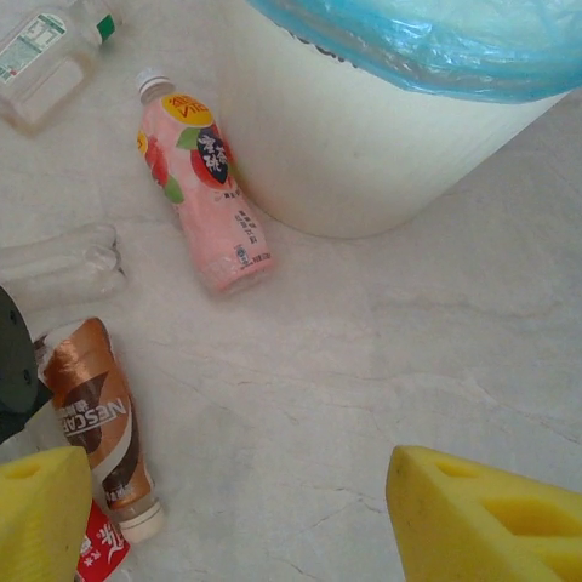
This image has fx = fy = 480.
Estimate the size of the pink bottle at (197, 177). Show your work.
Real size ≈ 20.8 cm
Edge pixels: (146, 71), (249, 285)
Size in the image = √((249 − 146)² + (285 − 71)²) = 237 px
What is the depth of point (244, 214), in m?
0.377
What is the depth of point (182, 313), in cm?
40.8
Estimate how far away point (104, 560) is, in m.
0.323
